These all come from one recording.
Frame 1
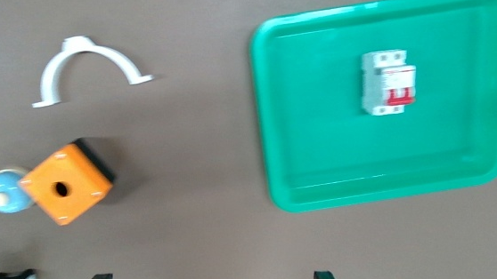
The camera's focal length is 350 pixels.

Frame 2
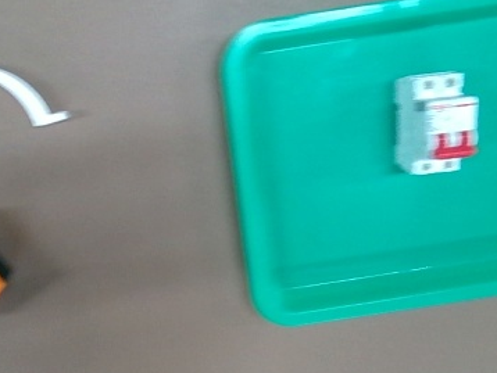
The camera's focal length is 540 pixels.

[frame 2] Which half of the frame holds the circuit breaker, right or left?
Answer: right
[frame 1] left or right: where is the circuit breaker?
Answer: right
